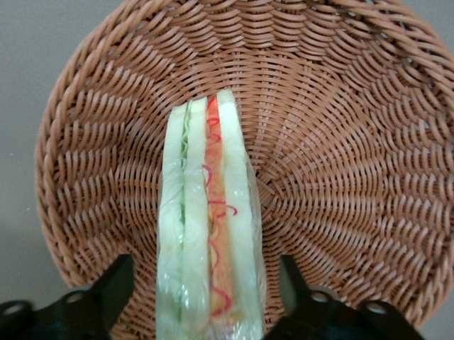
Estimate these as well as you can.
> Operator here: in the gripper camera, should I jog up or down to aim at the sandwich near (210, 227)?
up
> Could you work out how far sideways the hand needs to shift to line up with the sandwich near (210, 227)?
right by 0.3 cm
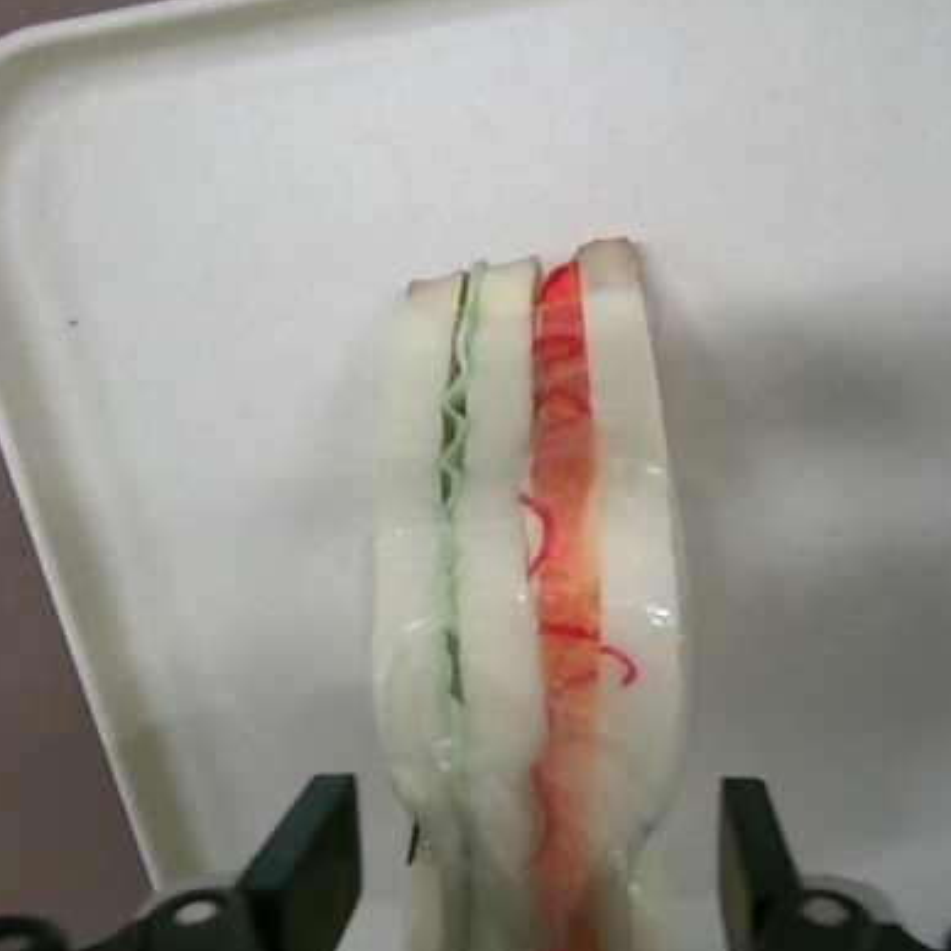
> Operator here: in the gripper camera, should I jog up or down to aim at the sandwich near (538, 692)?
up
